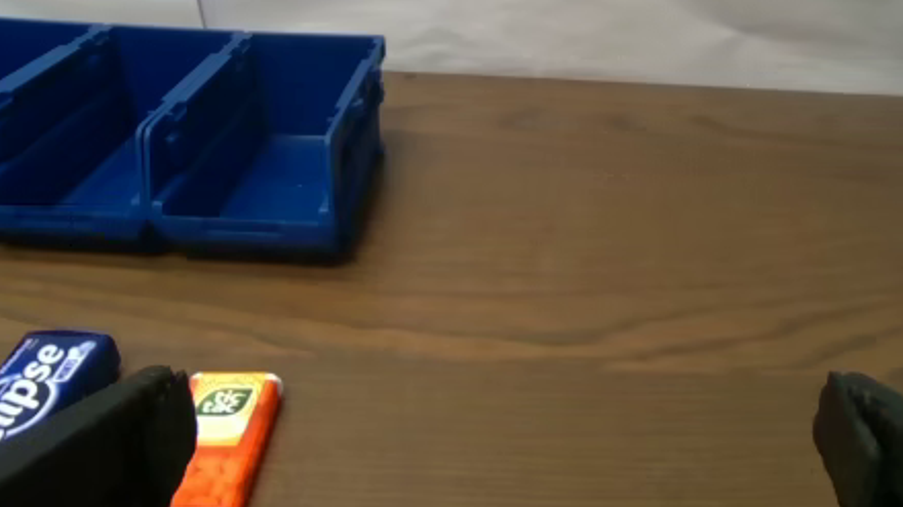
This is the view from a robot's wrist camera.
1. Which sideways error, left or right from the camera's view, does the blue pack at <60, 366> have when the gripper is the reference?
left
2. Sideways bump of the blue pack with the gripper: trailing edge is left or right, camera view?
right
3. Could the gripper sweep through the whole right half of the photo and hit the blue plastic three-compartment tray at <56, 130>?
no
